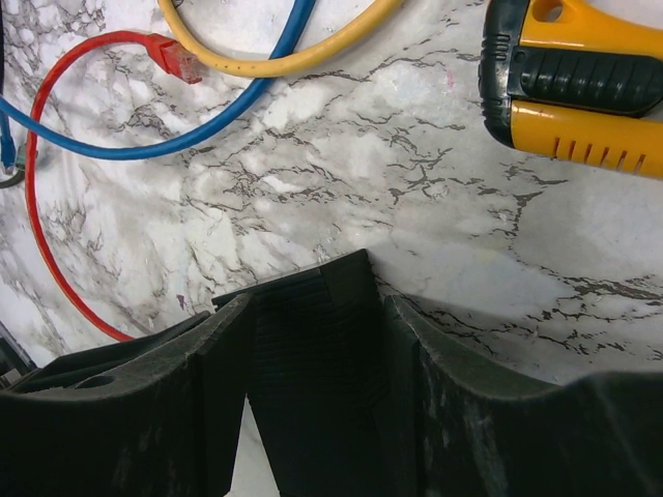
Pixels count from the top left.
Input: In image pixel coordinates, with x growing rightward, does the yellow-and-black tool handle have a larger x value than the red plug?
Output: yes
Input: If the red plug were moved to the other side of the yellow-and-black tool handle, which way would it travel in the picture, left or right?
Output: right
